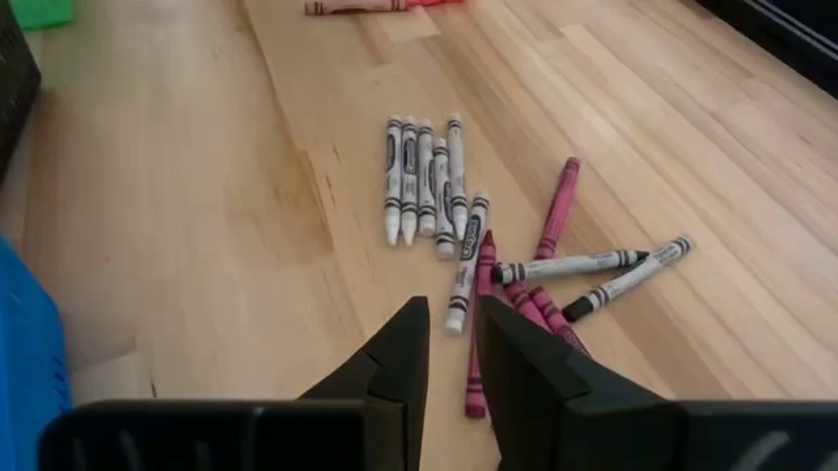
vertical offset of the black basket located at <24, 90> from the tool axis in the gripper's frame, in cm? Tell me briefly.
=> Go 5.0 cm up.
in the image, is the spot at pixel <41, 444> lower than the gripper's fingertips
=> Yes.
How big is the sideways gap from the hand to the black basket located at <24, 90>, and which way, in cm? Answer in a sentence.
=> I need to move sideways to line up with the black basket, and the move is 23.5 cm left.
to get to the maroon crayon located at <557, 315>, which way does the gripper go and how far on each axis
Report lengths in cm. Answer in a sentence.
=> Expressed in the hand's own frame, the displacement to the maroon crayon located at <557, 315> is 5.3 cm right, 4.4 cm down and 7.1 cm forward.
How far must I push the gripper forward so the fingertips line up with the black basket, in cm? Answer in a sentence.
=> The forward offset of the black basket from the gripper's fingertips along the tool axis is 15.9 cm.
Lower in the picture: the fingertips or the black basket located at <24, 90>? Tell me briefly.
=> The fingertips are lower in the picture.
